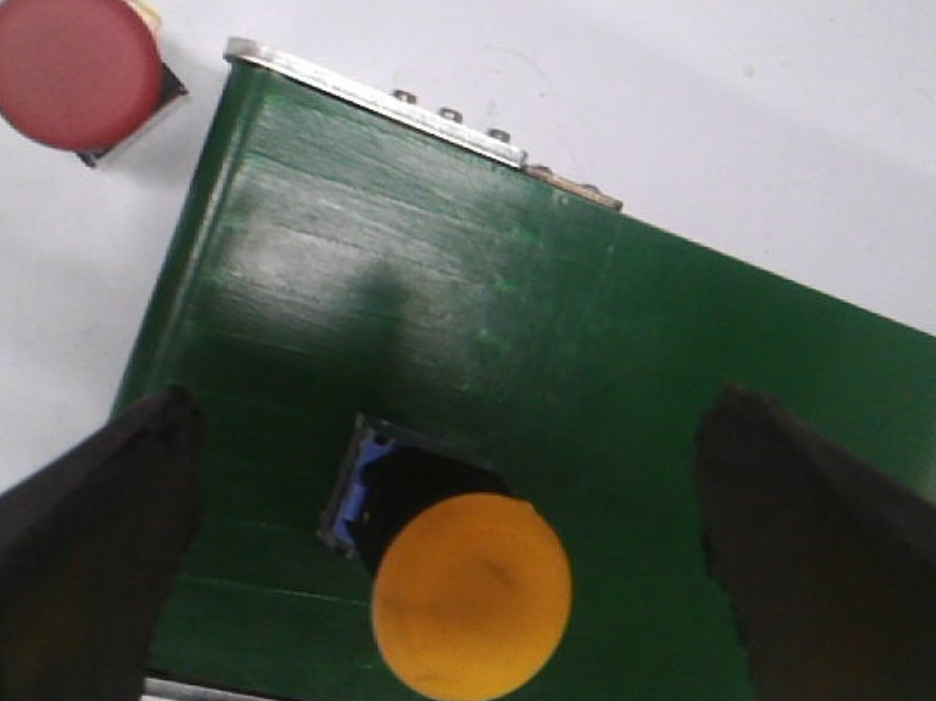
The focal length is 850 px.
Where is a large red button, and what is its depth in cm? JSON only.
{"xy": [68, 58], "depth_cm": 19.4}
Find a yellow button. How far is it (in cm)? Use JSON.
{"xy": [472, 588], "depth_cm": 14.8}
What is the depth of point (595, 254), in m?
0.239
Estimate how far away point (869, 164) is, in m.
0.346
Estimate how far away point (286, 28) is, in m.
0.280
